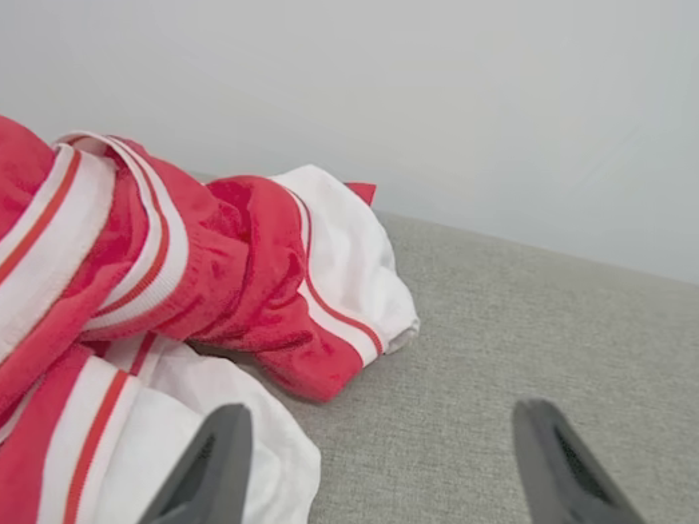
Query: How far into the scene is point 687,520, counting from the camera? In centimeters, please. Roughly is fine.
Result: 24 centimeters
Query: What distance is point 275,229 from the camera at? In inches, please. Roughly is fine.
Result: 11 inches
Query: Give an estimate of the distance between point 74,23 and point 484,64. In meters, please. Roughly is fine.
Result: 0.33 meters
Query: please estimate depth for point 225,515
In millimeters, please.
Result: 88 millimeters
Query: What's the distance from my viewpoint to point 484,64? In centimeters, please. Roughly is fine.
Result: 54 centimeters
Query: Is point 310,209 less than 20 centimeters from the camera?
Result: no
